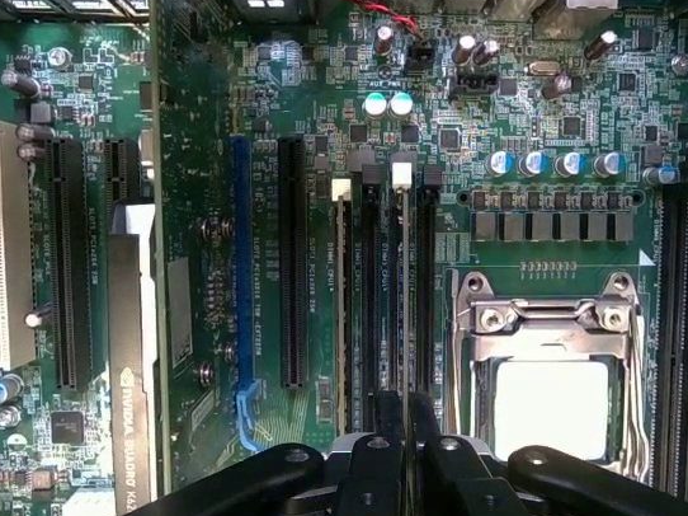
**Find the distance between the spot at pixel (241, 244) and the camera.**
Around 18.3 centimetres.

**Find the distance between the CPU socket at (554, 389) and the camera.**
Around 18.2 centimetres.

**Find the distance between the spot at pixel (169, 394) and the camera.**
Around 12.1 centimetres.

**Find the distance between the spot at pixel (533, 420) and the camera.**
Around 18.3 centimetres.

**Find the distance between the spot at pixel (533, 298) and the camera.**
Around 18.5 centimetres.

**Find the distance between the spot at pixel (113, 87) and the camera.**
Around 18.4 centimetres.

